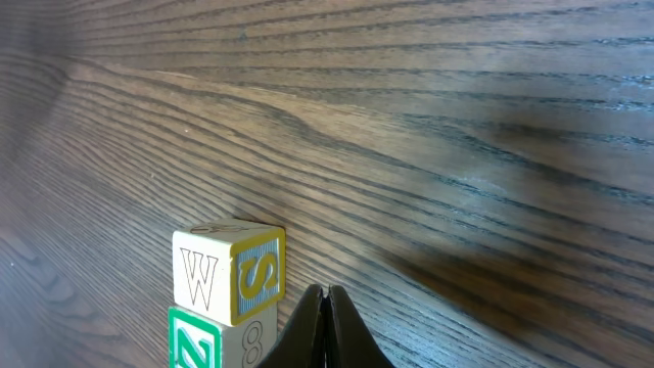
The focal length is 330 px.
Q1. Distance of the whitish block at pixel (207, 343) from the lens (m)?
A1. 0.116 meters

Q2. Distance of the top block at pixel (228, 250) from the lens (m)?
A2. 0.108 meters

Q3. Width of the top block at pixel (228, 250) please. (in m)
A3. 0.041 meters

